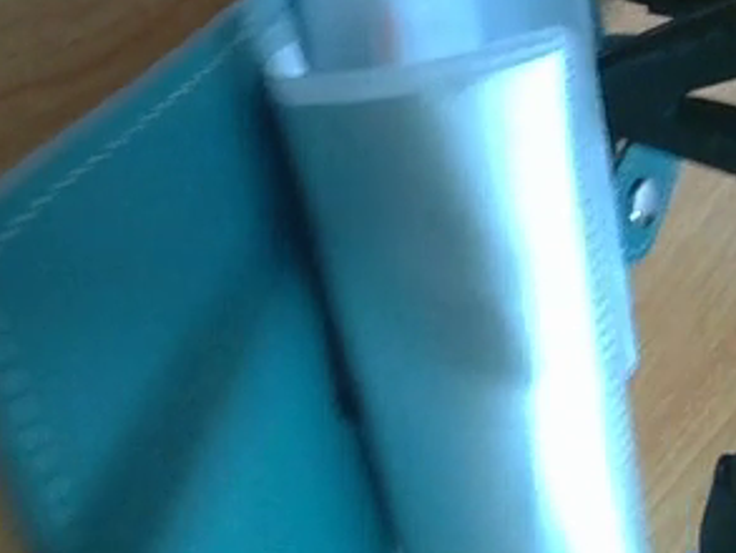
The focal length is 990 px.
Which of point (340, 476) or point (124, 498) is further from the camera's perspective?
point (340, 476)

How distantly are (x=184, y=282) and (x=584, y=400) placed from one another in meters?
0.050

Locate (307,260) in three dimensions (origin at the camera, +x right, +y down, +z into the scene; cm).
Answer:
(-0.8, -0.2, 13.0)

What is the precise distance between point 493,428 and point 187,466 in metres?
0.038

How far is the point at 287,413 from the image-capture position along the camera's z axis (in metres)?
0.129

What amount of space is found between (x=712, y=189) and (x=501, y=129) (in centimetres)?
18.4

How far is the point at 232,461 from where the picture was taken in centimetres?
12.0

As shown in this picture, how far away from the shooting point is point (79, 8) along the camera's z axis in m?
0.112

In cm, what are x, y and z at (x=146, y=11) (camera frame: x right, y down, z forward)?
(-2.8, -3.3, 12.0)

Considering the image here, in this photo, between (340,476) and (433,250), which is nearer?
(433,250)

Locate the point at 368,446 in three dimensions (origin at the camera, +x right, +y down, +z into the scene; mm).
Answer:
(0, 24, 145)

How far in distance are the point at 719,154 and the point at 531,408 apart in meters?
0.077

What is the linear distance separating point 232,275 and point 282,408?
2.1cm

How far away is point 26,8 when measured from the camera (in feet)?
0.349

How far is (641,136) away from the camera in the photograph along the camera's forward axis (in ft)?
0.593

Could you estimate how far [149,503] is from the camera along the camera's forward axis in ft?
0.358

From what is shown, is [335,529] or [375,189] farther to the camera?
[335,529]

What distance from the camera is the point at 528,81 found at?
105 millimetres

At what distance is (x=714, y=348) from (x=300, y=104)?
212 mm

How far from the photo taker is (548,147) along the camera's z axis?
110mm

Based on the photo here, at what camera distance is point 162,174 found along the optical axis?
105mm
